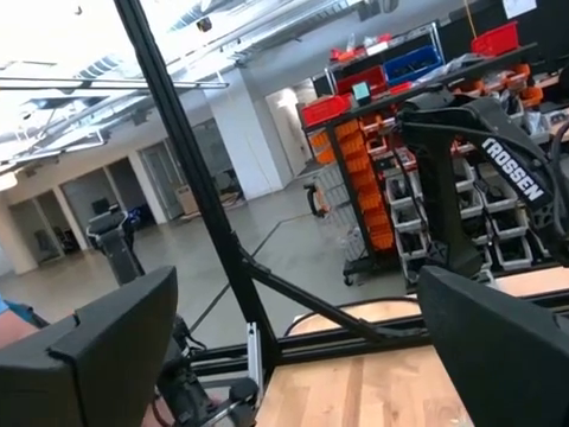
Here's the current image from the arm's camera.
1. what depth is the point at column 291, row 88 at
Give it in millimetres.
6025 mm.
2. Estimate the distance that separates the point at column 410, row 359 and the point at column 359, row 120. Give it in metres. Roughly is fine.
2.11 m.
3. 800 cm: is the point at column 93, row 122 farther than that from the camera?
Nope.
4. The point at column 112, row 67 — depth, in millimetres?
4635 mm.
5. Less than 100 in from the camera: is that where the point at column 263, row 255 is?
Nope.
